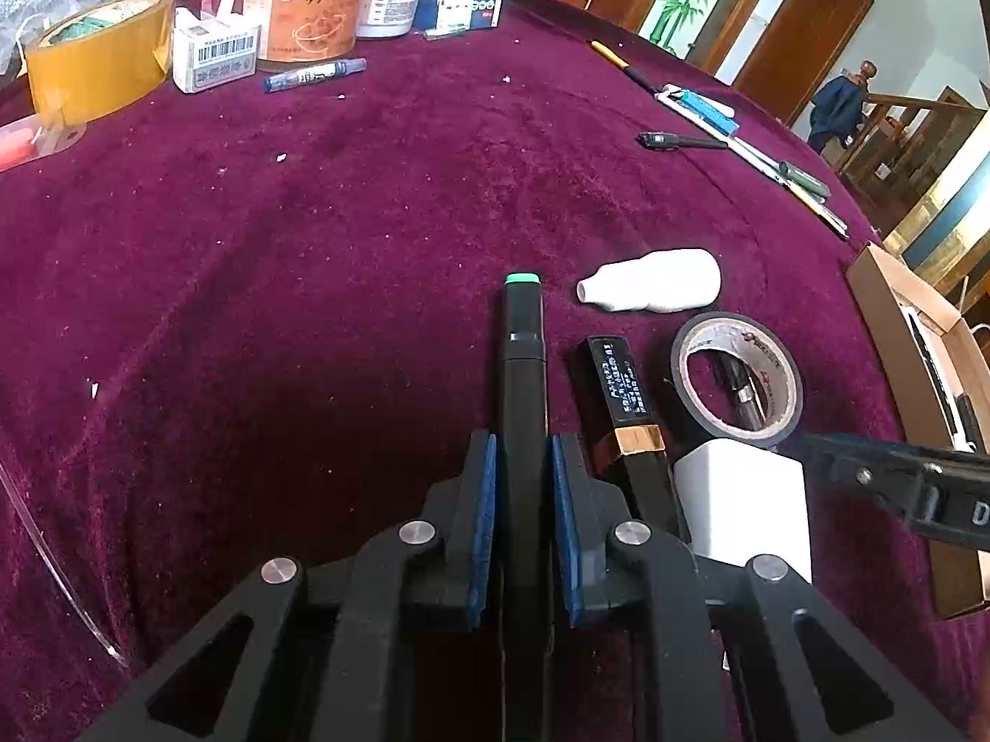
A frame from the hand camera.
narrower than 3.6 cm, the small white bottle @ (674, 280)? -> Yes.
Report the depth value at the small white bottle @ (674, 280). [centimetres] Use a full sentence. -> The camera is separated from the small white bottle @ (674, 280) by 18.2 cm.
